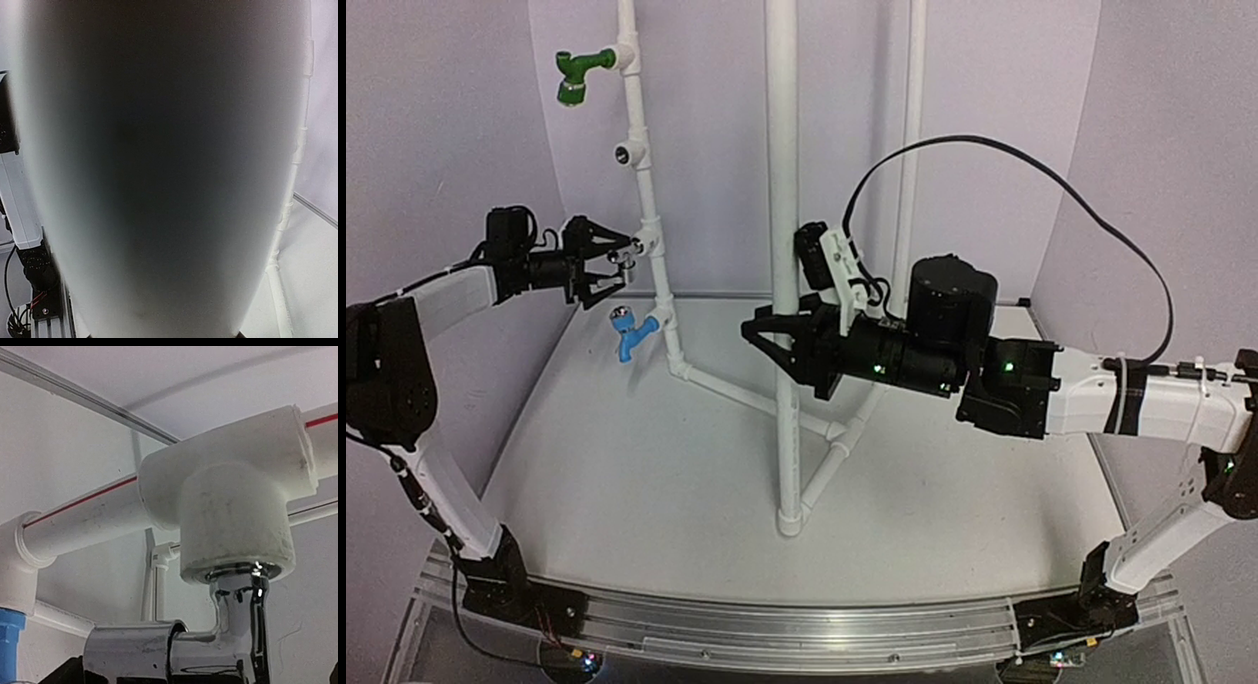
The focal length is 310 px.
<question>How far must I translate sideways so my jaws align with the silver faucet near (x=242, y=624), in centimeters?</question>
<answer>0.8 centimeters right</answer>
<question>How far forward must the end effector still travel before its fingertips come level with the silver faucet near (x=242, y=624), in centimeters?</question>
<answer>0.6 centimeters</answer>
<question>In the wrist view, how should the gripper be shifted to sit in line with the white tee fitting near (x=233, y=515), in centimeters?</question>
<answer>0.5 centimeters right, 4.7 centimeters up</answer>
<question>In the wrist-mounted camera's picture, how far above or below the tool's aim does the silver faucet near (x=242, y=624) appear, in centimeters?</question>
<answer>1.8 centimeters up</answer>
